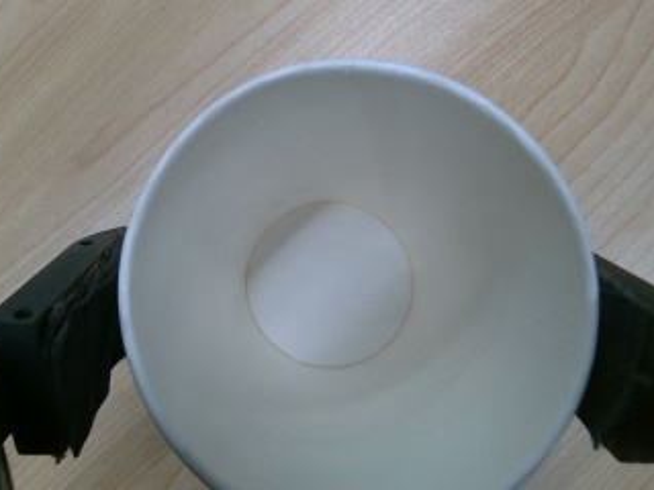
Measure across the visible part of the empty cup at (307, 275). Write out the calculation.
Physical span: about 7.7 cm
Edge pixels: (119, 275), (595, 275)
Span in the image = 595 - 119 = 476 px
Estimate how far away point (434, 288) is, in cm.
12.1
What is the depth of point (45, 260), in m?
0.152
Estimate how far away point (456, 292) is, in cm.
10.5
